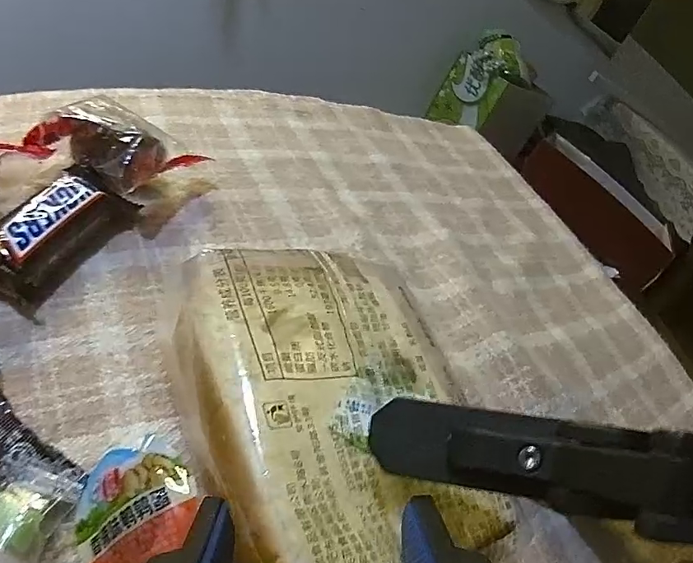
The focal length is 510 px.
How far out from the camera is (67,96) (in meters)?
0.267

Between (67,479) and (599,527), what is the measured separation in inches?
8.24

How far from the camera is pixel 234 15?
660mm

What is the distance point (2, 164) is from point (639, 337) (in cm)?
39.6

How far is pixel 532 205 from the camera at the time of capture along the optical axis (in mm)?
401

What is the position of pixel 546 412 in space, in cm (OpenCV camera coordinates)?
(9.4, 5.7, 21.6)

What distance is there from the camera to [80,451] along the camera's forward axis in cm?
13.0

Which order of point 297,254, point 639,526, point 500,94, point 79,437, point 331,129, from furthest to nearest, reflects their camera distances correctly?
1. point 500,94
2. point 331,129
3. point 297,254
4. point 79,437
5. point 639,526

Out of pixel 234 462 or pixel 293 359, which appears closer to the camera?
pixel 234 462

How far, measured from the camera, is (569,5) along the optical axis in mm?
872

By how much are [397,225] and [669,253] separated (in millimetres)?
735

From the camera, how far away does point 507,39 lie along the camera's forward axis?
2.700 ft

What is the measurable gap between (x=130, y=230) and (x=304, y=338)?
0.358 feet

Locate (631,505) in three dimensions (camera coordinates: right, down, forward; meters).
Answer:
(0.051, 0.037, 0.073)

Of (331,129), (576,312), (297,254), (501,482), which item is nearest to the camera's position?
(501,482)

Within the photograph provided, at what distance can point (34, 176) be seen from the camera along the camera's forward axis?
0.201 m

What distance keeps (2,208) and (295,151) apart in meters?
0.173

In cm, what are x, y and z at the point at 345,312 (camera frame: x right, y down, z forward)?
(0.0, 1.0, 15.7)

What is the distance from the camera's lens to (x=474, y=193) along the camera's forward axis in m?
0.365

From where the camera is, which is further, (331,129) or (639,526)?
(331,129)

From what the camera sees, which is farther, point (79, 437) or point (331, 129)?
point (331, 129)

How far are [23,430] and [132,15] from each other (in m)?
0.658

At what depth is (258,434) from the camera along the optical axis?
11.7 centimetres
